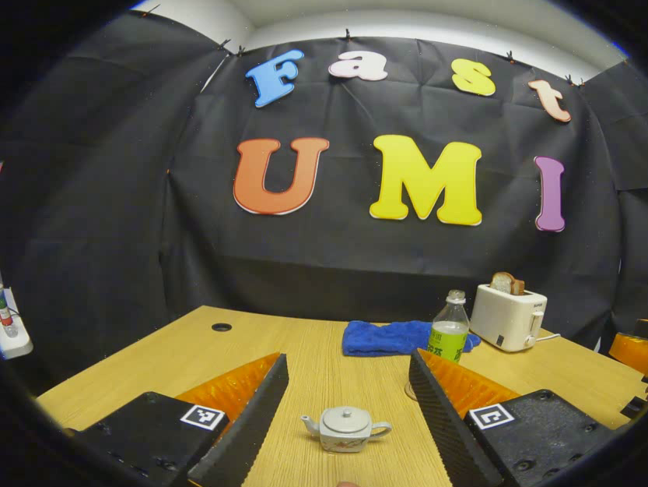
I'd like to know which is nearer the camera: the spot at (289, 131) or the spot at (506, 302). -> The spot at (506, 302).
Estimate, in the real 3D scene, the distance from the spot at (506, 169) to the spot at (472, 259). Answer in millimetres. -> 374 mm.
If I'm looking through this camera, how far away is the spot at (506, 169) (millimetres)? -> 625 mm.
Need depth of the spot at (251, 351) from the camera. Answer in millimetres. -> 471 mm.
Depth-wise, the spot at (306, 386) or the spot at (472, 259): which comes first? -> The spot at (306, 386).
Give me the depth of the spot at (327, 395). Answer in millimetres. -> 335 mm.
